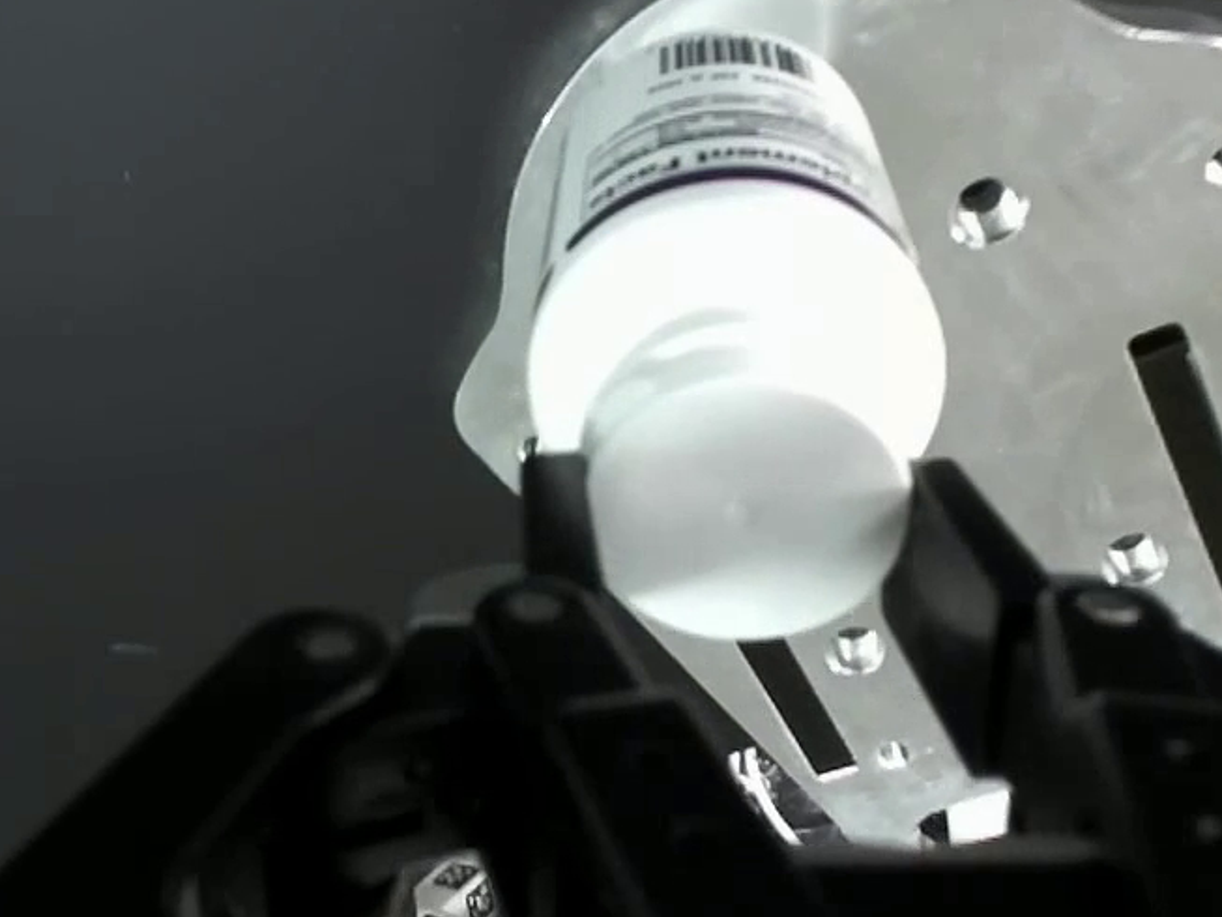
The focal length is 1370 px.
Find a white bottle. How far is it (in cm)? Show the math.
Pixel: (740, 335)
Edge pixels: (537, 302), (943, 372)
Apparent size = √((943 − 537)² + (372 − 302)²) = 412 px
Real size ≈ 5.2 cm
Depth = focal length × real size / apparent size = 1370 × 5.2 / 412 = 17.3 cm
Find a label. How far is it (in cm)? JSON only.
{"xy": [723, 105], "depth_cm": 19.6}
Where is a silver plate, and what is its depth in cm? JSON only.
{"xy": [1063, 101], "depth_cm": 27.4}
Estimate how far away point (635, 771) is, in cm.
9.5
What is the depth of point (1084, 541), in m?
0.329
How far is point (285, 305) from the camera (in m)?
0.341
